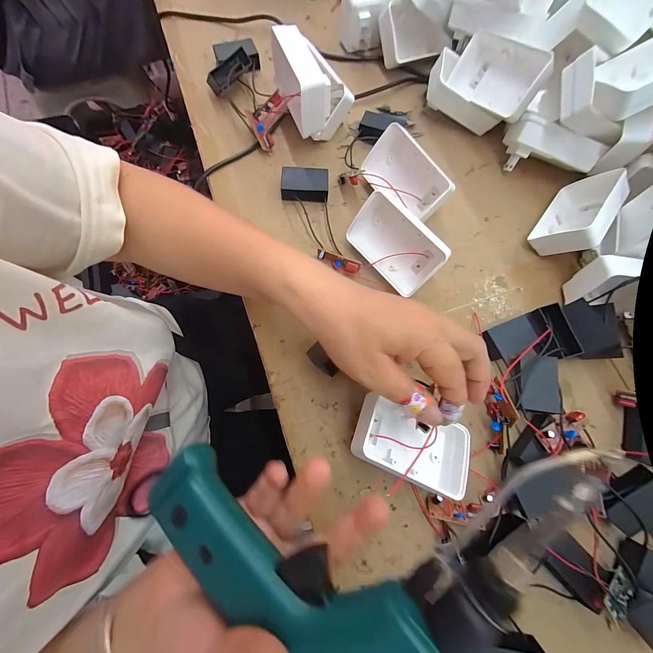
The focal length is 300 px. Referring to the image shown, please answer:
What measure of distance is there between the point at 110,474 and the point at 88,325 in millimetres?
106

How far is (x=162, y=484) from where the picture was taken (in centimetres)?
17.2

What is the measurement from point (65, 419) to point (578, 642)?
15.56 inches

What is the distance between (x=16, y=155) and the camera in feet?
0.54

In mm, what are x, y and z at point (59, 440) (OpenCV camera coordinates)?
(-163, 70, 180)

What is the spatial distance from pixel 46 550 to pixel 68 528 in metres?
0.01

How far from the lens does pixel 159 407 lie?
294 millimetres

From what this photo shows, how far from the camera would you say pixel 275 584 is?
0.15 metres

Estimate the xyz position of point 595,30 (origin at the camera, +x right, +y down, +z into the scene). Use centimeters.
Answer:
(23.8, -26.2, 26.1)

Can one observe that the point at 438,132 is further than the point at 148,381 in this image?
Yes

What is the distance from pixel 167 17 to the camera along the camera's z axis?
1.273 feet

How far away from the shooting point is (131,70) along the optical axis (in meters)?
0.74

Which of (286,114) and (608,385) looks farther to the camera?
(286,114)

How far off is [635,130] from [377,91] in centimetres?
26.1

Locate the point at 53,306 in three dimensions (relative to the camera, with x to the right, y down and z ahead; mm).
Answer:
(-165, -12, 179)

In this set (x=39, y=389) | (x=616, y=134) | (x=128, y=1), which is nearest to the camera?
(x=39, y=389)

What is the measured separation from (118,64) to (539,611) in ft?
3.95

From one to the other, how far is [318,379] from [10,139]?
0.25 meters

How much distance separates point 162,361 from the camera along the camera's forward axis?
0.862ft

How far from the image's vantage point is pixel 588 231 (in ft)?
0.86

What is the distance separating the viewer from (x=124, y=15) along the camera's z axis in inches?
25.93

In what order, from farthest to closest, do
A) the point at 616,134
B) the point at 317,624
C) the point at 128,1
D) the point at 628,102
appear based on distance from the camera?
the point at 128,1, the point at 616,134, the point at 628,102, the point at 317,624
